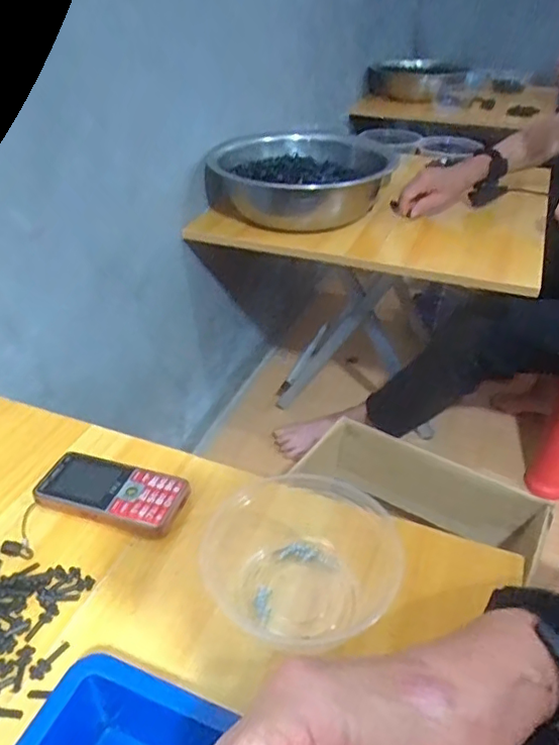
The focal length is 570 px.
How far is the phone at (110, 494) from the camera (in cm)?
50.0
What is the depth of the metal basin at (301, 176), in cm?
103.0
